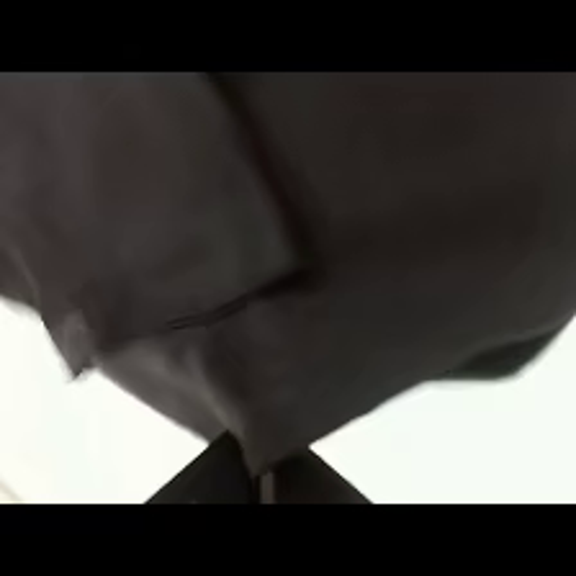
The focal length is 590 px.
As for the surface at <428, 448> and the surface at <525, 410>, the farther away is the surface at <428, 448>.
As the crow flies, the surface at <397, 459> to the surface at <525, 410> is 2.5 inches.
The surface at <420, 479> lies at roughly 9.4 inches from the camera.
